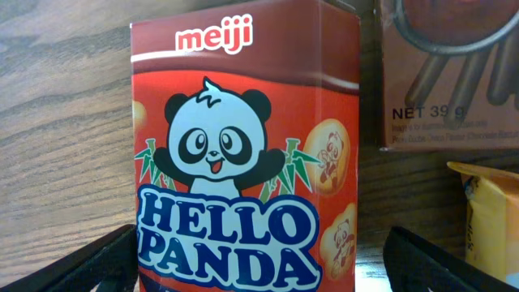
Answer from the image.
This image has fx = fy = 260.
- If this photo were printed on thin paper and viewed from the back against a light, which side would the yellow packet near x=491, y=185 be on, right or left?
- Left
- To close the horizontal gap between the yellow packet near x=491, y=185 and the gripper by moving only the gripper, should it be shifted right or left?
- Right
